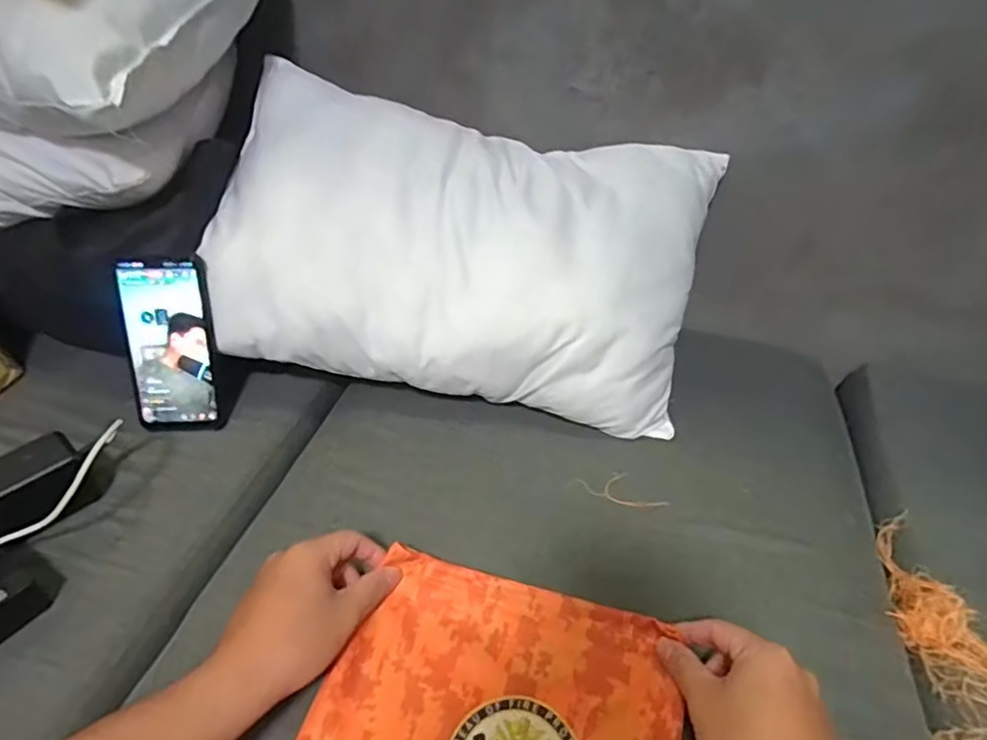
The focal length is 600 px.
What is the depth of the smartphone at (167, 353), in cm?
57.3
